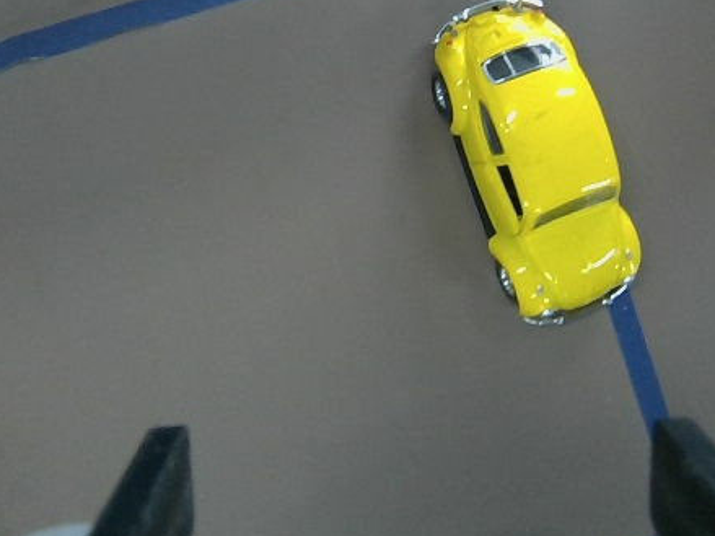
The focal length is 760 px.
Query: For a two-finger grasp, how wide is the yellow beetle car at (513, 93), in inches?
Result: 1.9in.
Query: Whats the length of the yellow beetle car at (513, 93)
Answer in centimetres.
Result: 11.0cm.
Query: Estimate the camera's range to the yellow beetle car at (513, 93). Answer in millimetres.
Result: 237mm.
